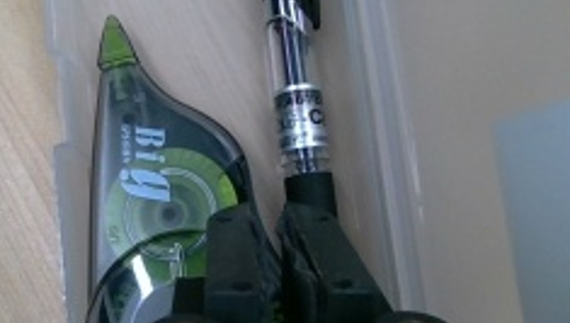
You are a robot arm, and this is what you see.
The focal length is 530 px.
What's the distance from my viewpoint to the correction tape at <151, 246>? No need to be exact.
roughly 9 cm
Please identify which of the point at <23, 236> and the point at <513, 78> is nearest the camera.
the point at <23, 236>
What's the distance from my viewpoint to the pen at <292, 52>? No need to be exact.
roughly 13 cm
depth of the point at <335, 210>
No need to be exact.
roughly 13 cm
